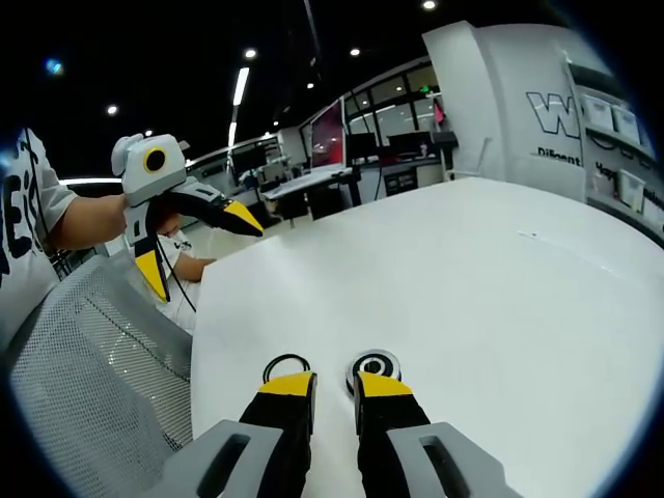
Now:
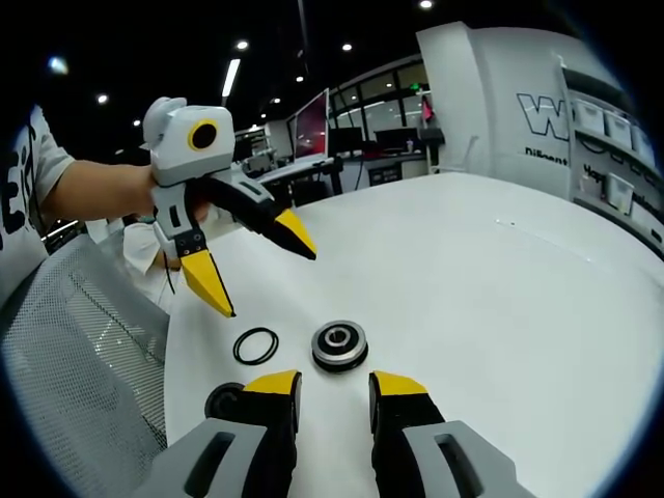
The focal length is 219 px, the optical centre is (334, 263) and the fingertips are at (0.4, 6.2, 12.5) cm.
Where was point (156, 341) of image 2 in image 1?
[171, 357]
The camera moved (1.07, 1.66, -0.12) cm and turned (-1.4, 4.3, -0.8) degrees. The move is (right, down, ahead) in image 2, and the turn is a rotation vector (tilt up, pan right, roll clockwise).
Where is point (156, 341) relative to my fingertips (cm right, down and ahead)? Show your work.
Same point in image 1: (171, 357)
Lens distortion: too large to triangulate
Estimated depth ≈ 20.6 cm
Right of the camera ≈ -23.9 cm
Down from the camera ≈ 10.5 cm
Offset = (right, down, depth) - fingertips = (-23.9, 10.5, 20.6) - (0.4, 6.2, 12.5) = (-24.3, 4.3, 8.1) cm
Between the fingers? no
